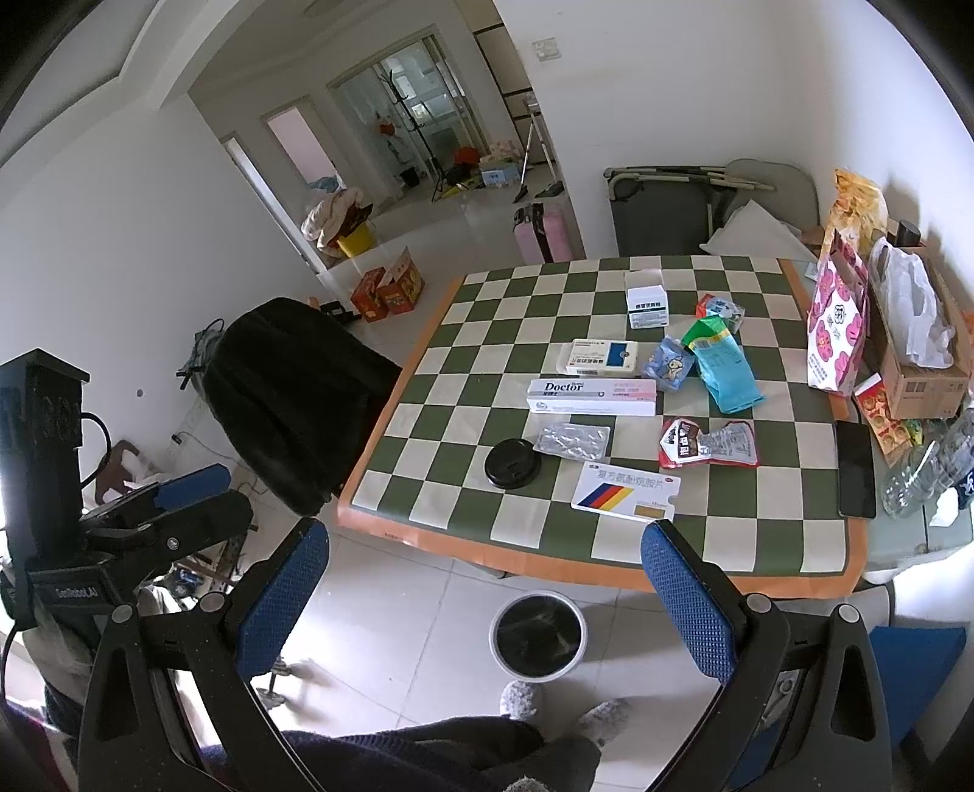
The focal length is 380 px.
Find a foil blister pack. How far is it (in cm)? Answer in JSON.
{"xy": [573, 440], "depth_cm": 48.1}
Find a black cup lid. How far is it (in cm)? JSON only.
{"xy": [512, 463], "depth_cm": 48.0}
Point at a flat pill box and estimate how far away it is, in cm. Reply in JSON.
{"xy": [626, 491], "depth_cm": 40.8}
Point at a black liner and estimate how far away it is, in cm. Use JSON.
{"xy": [537, 634], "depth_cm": 82.6}
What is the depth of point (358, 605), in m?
1.242
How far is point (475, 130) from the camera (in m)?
3.338
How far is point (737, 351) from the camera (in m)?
0.417
